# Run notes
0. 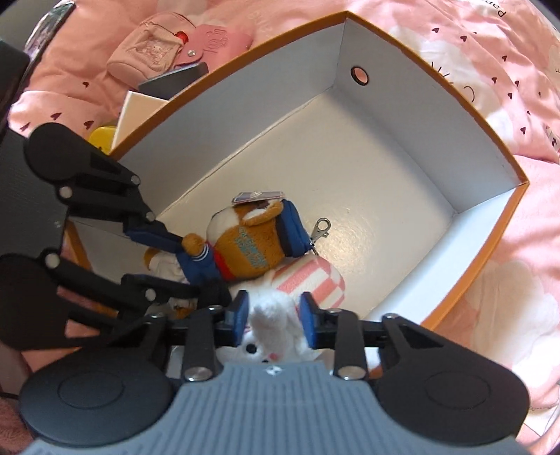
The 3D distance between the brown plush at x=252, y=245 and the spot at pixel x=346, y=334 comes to 118 mm.
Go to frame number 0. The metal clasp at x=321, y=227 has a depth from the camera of 226 mm.
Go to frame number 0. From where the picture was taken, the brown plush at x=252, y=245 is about 183 mm away.
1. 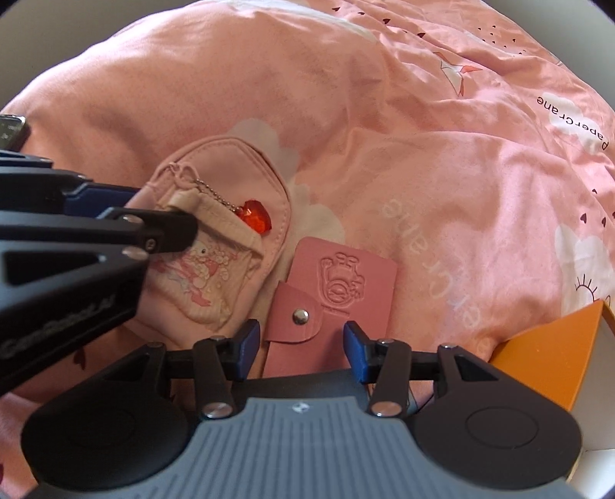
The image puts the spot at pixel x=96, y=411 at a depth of 43 mm.
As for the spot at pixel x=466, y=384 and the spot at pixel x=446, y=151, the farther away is the spot at pixel x=446, y=151.
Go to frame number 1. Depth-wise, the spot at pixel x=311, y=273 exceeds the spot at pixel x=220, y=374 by 92 mm.
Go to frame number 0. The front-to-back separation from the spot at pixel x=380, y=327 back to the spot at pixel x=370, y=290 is 136 mm.
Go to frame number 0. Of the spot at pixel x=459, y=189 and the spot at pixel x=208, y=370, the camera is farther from the spot at pixel x=459, y=189.
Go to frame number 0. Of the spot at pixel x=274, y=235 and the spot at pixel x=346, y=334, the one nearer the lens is the spot at pixel x=346, y=334.
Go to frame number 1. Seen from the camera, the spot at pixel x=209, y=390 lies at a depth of 61 mm.
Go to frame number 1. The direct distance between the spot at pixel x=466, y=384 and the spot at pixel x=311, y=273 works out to 112 mm.
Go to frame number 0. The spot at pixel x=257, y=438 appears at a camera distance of 35 mm.
